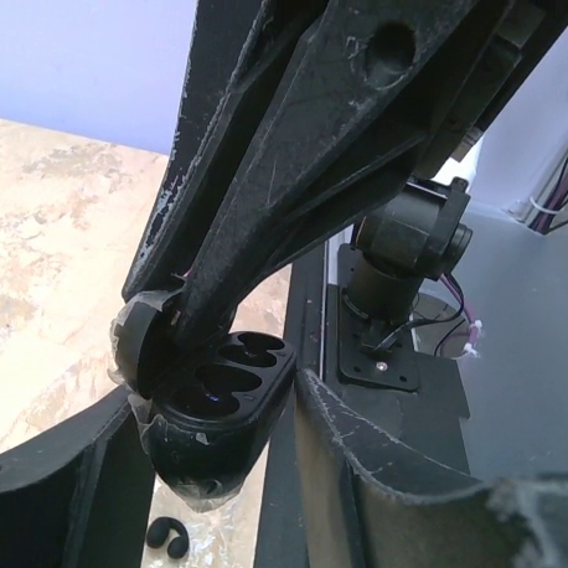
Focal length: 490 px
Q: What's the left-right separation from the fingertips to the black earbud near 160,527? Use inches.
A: 1.9in to the left
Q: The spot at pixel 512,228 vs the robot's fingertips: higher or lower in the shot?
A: Higher
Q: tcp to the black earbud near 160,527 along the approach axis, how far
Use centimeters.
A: Around 1.3cm
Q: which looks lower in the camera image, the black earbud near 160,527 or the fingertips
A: The black earbud near 160,527
